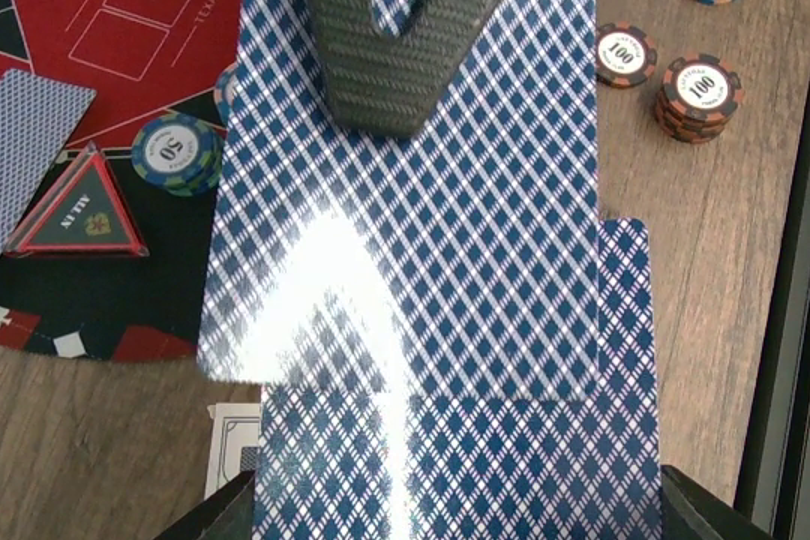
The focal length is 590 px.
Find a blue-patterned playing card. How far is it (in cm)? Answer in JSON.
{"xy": [417, 518], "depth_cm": 7.5}
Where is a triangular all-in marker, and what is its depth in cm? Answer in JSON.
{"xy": [81, 218], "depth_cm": 29.0}
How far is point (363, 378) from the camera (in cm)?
8.4
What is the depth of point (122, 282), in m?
0.286
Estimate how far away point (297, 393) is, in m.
0.083
